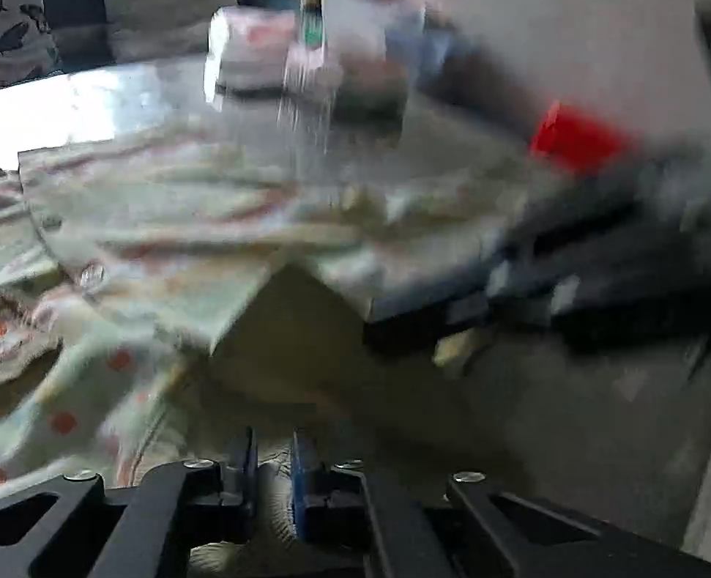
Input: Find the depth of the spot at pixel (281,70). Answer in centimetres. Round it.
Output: 63 cm
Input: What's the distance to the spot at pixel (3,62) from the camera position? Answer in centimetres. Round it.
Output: 143 cm
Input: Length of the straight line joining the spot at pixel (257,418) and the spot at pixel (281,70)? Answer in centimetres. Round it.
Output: 54 cm
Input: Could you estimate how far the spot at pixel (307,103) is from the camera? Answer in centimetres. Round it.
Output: 57 cm
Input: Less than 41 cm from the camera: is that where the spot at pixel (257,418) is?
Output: yes
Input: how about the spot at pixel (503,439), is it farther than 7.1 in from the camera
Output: yes
